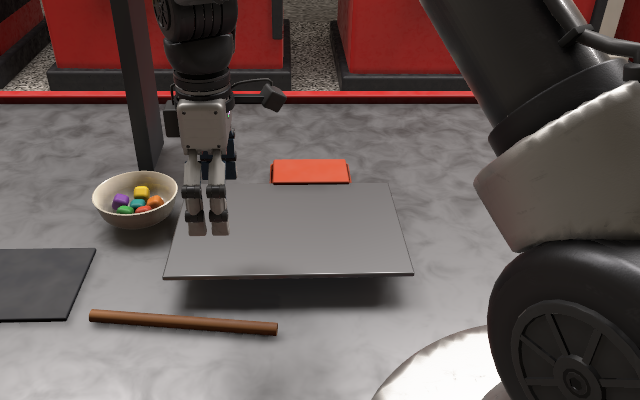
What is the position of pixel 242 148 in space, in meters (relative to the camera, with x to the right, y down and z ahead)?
(-0.164, -0.109, 1.252)

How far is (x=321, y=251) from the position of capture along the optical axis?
88.7 cm

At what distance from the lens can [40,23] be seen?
13.866 ft

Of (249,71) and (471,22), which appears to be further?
(249,71)

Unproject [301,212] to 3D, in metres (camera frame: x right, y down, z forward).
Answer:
(-0.031, 0.021, 0.977)

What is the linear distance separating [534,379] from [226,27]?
0.49 meters

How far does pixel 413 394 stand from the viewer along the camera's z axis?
17.29 inches

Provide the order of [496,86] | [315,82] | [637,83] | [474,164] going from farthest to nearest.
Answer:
[315,82], [474,164], [496,86], [637,83]

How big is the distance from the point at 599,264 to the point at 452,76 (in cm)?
347.6

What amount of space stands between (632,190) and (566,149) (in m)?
0.03

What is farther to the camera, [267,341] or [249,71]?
[249,71]

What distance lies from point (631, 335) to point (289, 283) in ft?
2.30

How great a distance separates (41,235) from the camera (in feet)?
3.23

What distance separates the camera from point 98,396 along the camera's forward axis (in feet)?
2.36

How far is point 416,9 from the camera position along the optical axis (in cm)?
335.3

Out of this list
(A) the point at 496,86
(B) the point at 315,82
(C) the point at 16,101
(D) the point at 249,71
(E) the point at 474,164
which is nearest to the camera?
(A) the point at 496,86

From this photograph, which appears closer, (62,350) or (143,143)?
(62,350)

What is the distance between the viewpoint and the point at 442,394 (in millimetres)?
440

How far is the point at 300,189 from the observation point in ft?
3.41

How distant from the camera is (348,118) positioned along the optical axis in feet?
4.55

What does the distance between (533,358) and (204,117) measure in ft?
1.58

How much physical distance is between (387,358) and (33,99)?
1085mm

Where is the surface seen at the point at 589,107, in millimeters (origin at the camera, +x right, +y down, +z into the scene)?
(107, -37, 234)
